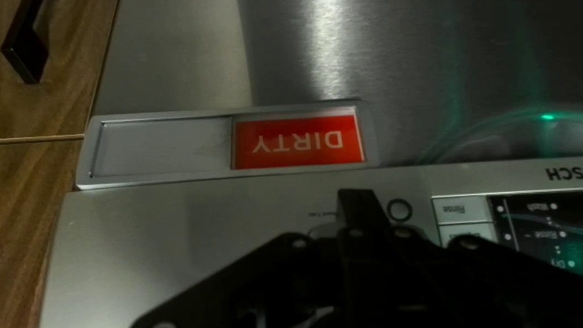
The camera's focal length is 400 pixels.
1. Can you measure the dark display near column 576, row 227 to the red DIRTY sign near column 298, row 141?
0.153 m
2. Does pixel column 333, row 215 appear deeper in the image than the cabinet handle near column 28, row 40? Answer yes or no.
No
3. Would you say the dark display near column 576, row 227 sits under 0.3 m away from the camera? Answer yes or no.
Yes
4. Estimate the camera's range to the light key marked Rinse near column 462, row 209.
0.213 m
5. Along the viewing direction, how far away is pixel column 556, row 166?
0.226 m
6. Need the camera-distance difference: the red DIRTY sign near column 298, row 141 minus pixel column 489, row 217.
0.033 m
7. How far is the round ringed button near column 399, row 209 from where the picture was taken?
0.213 m
